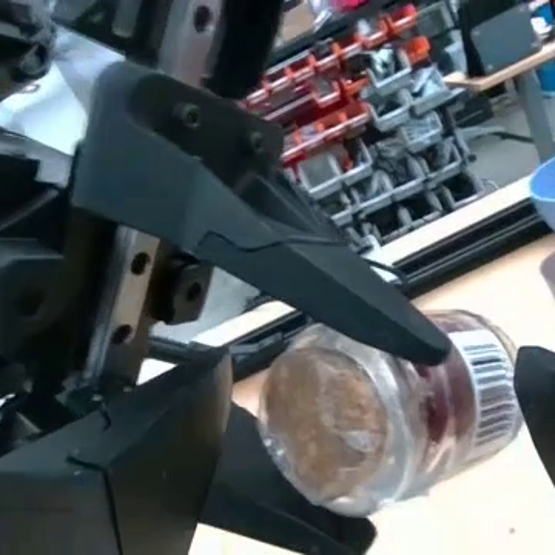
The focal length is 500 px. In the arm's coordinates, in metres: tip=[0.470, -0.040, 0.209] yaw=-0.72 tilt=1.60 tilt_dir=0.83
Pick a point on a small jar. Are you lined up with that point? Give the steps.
Small jar: pixel (386, 404)
Where the gripper would land if lowered vertically: (371, 363)
Offset right in the image ≈ 0.002 m
Offset up in the image ≈ -0.019 m
Image right, in the arm's axes = (cos(yaw), sin(yaw)) = (cos(-0.72), sin(-0.72)) = (0.752, -0.659)
Image up, in the arm's axes = (-sin(yaw), cos(yaw)) = (0.659, 0.752)
Move = offset right * image right + offset up * image up = 0.002 * (0.752, -0.659) + (-0.019) * (0.659, 0.752) = (-0.011, -0.016) m
Goal = tip + move = (0.470, -0.040) + (-0.011, -0.016) = (0.459, -0.056) m
Distance to move = sqrt((-0.011)^2 + (-0.016)^2) = 0.019 m
Lined up (within 0.02 m)? 0.019 < 0.02, so yes
